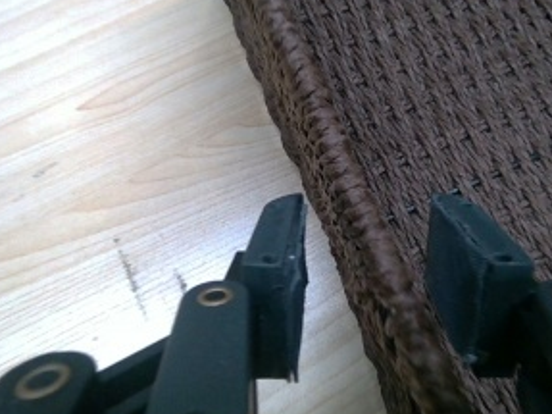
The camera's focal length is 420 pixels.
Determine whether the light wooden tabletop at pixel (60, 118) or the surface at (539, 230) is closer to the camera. the surface at (539, 230)
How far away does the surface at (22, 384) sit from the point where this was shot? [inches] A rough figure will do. 2 in
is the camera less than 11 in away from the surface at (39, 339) yes
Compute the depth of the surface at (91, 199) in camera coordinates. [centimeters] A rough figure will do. 23 cm
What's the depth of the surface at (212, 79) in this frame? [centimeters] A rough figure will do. 24 cm
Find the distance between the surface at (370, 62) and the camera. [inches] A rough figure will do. 9 in
